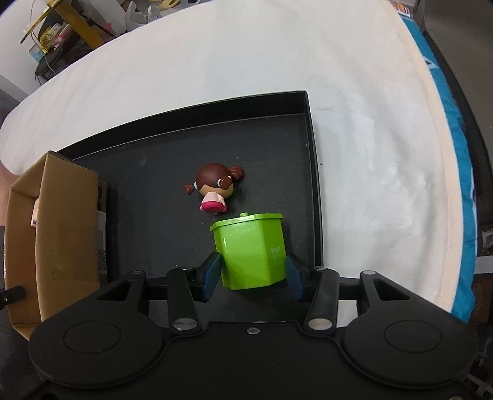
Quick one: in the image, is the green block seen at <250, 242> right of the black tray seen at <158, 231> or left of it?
Right.
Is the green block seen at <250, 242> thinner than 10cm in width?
Yes.
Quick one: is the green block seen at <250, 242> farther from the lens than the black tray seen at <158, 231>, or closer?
Closer.
